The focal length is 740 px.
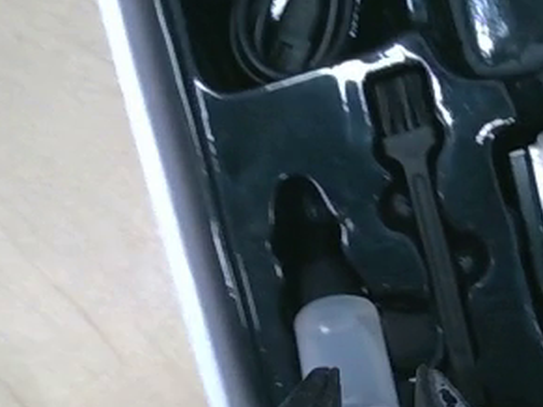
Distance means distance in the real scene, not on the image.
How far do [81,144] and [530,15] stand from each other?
15.6 cm

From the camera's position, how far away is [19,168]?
27.6 cm

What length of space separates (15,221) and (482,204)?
0.177 m

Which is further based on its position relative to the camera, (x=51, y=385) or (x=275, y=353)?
(x=51, y=385)

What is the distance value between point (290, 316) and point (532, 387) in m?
0.061

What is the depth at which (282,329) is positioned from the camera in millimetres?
183

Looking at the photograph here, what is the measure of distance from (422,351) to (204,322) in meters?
0.053

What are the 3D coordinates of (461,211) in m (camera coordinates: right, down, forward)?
(0.044, 0.002, 0.168)

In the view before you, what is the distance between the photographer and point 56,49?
27.0cm

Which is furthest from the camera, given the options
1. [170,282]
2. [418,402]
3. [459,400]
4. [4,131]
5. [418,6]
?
[4,131]

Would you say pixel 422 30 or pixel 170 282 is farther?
pixel 170 282

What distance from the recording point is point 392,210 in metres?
0.173

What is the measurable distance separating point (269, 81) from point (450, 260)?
2.47 inches

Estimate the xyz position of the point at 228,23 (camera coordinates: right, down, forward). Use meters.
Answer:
(-0.010, -0.046, 0.201)

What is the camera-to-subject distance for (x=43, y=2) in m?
0.271

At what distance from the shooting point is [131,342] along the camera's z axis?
261 mm

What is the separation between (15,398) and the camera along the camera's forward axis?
279mm

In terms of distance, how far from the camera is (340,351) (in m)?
0.170

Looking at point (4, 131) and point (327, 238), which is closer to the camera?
point (327, 238)

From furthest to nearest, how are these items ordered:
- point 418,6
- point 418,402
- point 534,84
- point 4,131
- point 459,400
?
point 4,131, point 418,6, point 534,84, point 418,402, point 459,400

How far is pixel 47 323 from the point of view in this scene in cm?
27.3

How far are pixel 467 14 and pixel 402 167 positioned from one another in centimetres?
4.9

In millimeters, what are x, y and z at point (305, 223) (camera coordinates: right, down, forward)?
(8, 5, 181)
